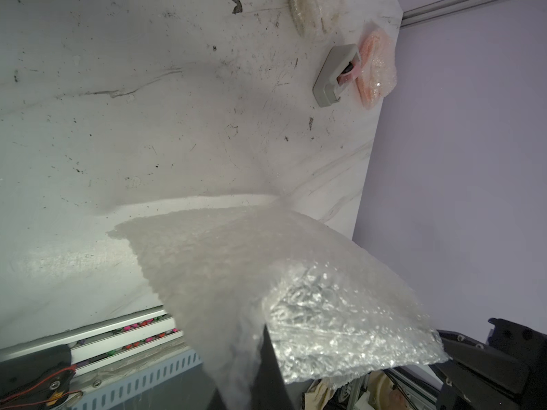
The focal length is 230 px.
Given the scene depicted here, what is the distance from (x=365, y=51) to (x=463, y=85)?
0.896ft

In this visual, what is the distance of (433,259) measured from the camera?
0.694 meters

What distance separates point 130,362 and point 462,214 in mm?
795

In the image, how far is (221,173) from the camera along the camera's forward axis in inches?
14.18

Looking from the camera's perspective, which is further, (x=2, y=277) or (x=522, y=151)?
(x=522, y=151)

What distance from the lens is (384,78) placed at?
0.647 metres

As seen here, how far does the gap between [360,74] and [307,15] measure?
9.19 inches

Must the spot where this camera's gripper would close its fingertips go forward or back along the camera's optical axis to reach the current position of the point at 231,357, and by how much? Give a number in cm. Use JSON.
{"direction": "back", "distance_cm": 2.2}

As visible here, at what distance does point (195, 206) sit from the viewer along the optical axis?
0.340 m

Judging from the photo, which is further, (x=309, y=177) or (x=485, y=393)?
(x=309, y=177)

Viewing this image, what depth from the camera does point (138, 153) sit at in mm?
269

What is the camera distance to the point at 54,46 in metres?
0.198

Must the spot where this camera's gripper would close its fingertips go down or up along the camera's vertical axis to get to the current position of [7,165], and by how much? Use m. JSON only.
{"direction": "up", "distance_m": 0.084}

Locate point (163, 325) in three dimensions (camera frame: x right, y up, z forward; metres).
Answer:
(-0.172, -0.175, 0.345)

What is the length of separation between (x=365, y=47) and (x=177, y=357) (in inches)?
29.05

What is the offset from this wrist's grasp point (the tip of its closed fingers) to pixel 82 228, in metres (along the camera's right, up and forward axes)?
(-0.209, 0.024, 0.149)

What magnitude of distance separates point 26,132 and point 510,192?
87.2 centimetres

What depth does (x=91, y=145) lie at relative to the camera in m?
0.234

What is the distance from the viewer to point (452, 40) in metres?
0.634

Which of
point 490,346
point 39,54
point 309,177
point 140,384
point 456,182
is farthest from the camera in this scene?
point 456,182

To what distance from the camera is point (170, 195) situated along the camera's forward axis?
30.8 cm

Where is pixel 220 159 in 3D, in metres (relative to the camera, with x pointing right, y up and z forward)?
(-0.085, 0.067, 0.354)

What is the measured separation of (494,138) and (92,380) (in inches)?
35.56

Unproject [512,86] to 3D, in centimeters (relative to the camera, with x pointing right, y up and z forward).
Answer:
(54.2, 25.5, 56.9)

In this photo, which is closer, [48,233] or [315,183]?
[48,233]

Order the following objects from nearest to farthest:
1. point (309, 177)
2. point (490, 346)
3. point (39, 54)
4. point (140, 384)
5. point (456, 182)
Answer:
point (39, 54)
point (490, 346)
point (140, 384)
point (309, 177)
point (456, 182)

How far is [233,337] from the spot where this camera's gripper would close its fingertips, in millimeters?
15
